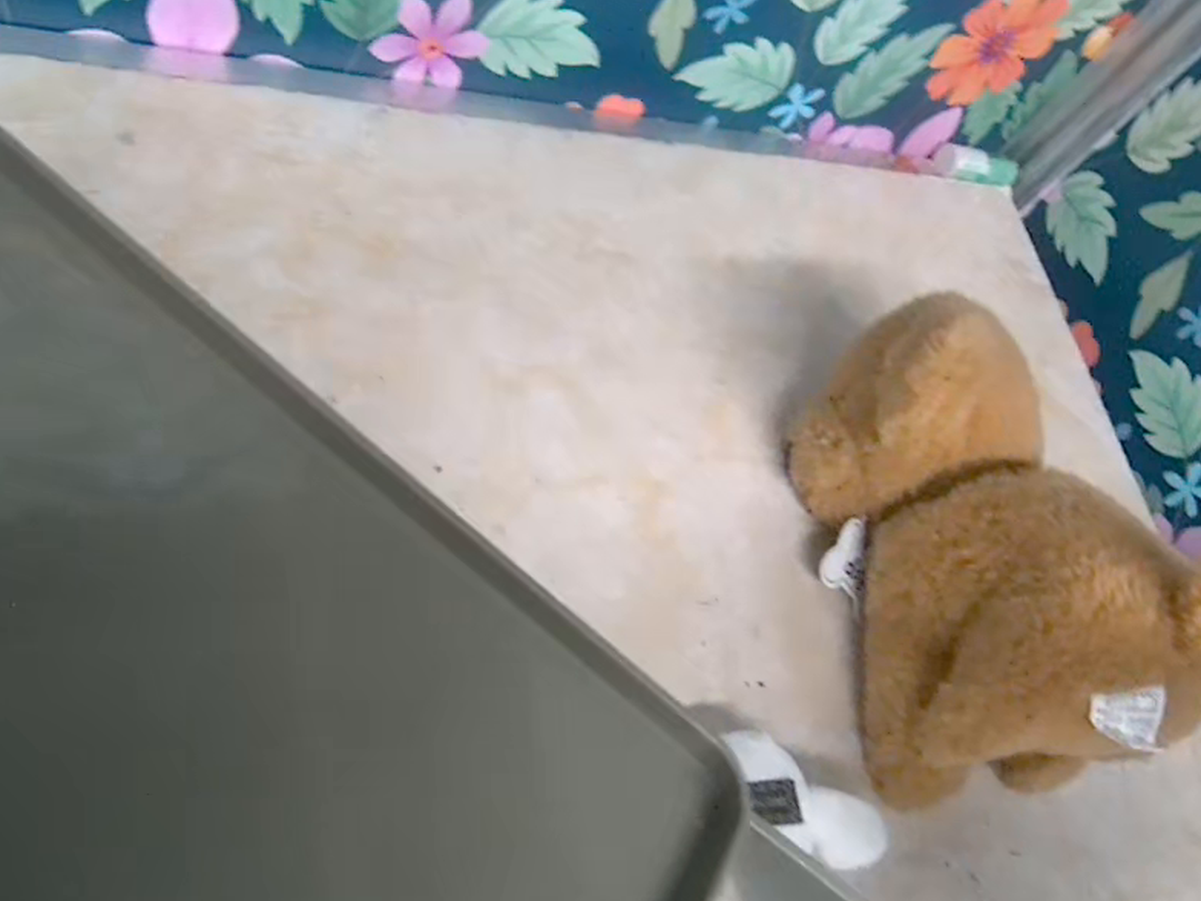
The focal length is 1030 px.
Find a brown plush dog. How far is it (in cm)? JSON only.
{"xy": [1033, 605], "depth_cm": 42.3}
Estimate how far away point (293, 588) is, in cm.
18.9
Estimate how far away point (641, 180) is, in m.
0.60
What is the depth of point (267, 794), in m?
0.17
